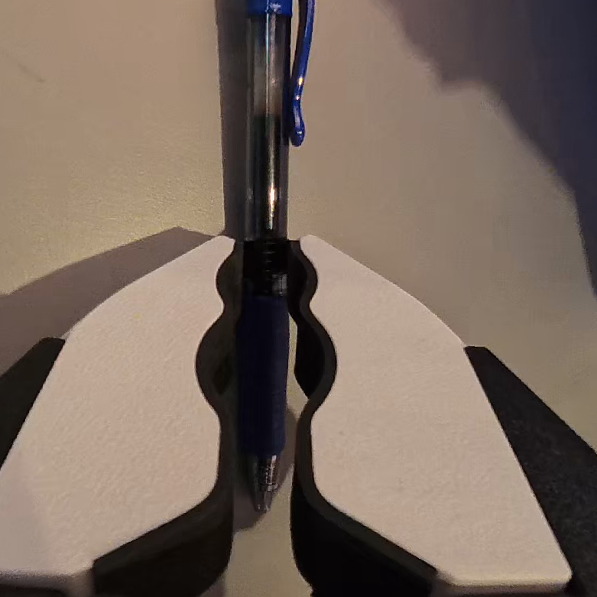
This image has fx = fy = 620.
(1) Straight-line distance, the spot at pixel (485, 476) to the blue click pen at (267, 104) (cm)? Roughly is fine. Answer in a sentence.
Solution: A straight line from the spot at pixel (485, 476) to the blue click pen at (267, 104) would be 9 centimetres long.
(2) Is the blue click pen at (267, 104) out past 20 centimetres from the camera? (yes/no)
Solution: No
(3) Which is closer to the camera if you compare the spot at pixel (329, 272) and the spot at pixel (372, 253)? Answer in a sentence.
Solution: Looking at the spot at pixel (329, 272) and the spot at pixel (372, 253), the camera sits closer to the spot at pixel (329, 272).
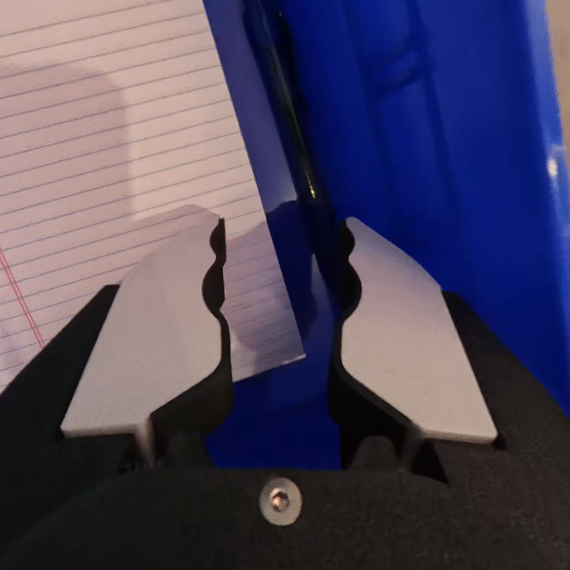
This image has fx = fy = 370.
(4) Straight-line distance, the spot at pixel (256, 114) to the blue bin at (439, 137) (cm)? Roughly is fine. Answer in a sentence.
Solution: A straight line from the spot at pixel (256, 114) to the blue bin at (439, 137) would be 8 centimetres long.
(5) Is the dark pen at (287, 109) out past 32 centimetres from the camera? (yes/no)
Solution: No
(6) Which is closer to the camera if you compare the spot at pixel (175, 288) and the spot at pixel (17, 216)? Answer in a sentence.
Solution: Looking at the spot at pixel (175, 288) and the spot at pixel (17, 216), the camera sits closer to the spot at pixel (175, 288).
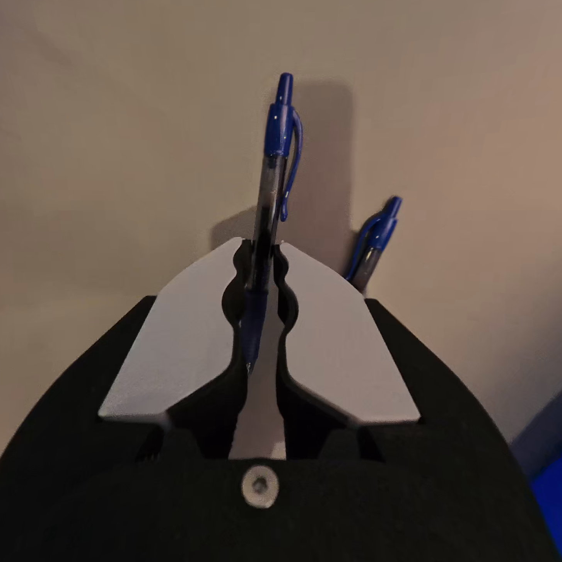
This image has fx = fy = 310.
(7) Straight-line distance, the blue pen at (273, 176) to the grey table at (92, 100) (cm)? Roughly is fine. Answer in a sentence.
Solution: A straight line from the blue pen at (273, 176) to the grey table at (92, 100) would be 14 centimetres long.
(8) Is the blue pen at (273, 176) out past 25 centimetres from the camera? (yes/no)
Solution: No
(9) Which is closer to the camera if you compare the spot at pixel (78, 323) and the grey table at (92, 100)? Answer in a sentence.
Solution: Looking at the spot at pixel (78, 323) and the grey table at (92, 100), the camera sits closer to the grey table at (92, 100).
